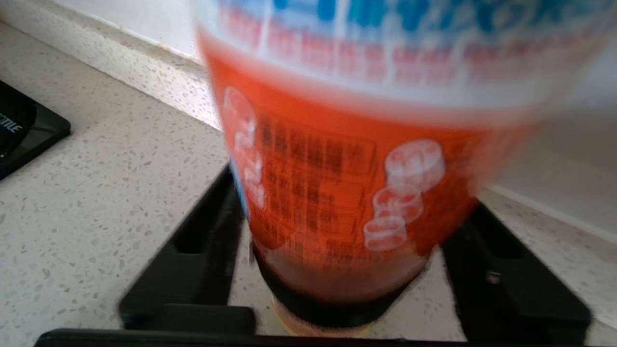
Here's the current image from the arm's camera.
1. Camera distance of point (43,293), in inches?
The depth is 6.3 inches.
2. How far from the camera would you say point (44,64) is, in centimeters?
About 27.8 centimeters from the camera.
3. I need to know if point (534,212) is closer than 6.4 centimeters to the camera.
no
